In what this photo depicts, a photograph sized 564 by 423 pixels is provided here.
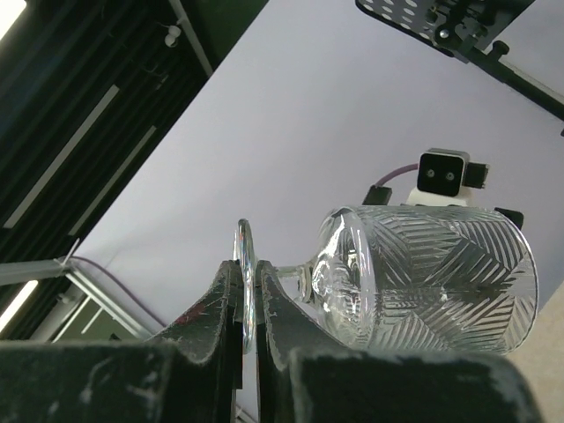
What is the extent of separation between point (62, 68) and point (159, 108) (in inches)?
38.82

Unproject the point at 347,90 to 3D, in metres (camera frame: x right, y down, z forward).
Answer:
(0.159, -0.296, 0.942)

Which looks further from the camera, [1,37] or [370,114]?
[1,37]

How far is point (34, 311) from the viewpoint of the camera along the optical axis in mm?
3086

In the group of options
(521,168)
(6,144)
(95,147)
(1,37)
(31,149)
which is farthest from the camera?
(95,147)

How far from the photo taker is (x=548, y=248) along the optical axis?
0.893 metres

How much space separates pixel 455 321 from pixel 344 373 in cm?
12.7

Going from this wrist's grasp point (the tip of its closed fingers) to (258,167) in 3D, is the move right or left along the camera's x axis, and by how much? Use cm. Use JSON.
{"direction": "left", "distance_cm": 4.6}

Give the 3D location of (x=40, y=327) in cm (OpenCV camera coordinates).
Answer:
(-206.5, 99.4, 311.3)

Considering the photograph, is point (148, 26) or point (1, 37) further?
point (148, 26)

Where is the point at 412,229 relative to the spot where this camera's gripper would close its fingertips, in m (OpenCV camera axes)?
(0.064, -0.014, 0.003)

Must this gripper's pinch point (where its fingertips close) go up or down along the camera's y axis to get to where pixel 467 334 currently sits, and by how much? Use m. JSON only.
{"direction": "down", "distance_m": 0.023}

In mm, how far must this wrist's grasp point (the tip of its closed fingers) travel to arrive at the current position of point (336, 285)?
35

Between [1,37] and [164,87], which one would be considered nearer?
[1,37]

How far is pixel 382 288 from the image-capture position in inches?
5.54

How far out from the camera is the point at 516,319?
0.142m

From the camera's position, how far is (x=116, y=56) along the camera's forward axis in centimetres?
221.5

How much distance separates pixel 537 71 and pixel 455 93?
16.6 centimetres

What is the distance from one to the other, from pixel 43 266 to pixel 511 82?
96.6cm

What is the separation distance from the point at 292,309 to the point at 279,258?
0.834 metres

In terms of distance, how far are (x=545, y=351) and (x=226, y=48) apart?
8.217 feet

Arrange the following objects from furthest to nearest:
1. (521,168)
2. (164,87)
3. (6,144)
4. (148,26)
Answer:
(164,87) → (148,26) → (6,144) → (521,168)

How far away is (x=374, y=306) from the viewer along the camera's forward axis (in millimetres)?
141

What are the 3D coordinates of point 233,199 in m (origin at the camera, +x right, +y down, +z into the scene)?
(-0.122, -0.029, 0.940)

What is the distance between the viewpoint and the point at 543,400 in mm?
668

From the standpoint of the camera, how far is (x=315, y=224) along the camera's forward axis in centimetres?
92.5

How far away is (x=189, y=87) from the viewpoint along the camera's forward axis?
3042mm
